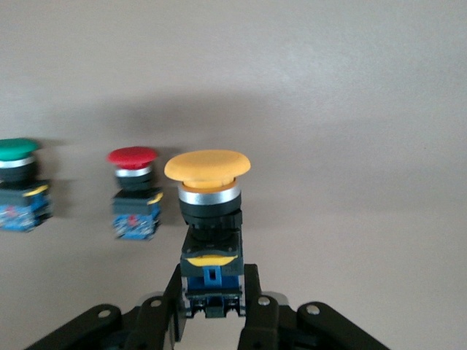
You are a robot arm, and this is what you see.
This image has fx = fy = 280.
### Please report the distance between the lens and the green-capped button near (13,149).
23.1 cm.

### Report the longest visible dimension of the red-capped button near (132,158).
3.8 cm.

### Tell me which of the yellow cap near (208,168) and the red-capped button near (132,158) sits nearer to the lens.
The yellow cap.

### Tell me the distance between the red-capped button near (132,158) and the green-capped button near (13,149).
10.0 cm.

